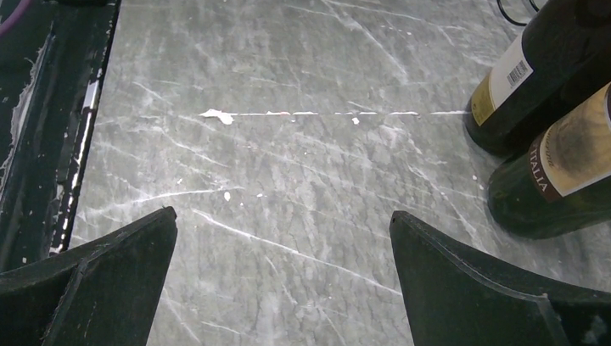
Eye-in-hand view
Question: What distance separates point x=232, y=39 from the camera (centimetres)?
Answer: 39.4

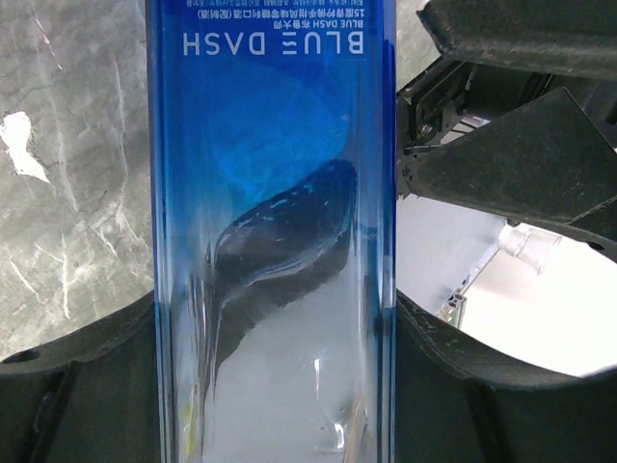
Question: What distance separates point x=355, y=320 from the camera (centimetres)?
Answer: 10.0

